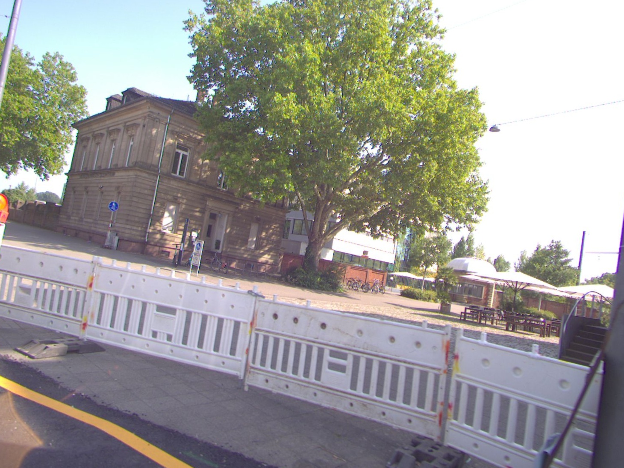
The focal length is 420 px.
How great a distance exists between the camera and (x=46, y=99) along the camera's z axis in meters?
40.7

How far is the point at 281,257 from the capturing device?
3707cm

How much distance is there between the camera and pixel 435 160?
2437 cm

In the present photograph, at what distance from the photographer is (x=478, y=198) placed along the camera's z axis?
26.8 meters

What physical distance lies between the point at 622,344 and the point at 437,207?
16.9 metres

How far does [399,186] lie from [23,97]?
33.5m

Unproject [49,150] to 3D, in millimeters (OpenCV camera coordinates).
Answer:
(-25607, -7809, 42252)

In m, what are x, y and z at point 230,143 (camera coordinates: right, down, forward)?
(-5.21, -5.56, 27.26)

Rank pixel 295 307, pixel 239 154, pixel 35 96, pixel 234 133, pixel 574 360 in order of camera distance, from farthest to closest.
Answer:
pixel 35 96 → pixel 234 133 → pixel 239 154 → pixel 295 307 → pixel 574 360

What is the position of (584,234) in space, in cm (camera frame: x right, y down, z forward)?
(2783, 6, 4211)

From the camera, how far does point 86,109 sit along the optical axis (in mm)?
42333

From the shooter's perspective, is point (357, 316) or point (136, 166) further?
point (136, 166)

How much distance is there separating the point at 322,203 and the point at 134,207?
41.0 feet

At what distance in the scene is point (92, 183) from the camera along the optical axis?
34043 mm

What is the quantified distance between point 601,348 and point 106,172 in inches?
1267

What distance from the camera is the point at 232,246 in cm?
3315

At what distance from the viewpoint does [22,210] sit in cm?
5007

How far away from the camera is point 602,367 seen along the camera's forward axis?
8.94 m

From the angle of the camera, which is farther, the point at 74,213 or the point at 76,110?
the point at 76,110

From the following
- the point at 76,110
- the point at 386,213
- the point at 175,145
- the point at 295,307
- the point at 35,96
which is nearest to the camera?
the point at 295,307

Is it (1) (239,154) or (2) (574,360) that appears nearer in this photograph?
(2) (574,360)

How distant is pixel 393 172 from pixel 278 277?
10.3m

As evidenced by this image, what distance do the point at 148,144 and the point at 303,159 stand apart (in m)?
10.9
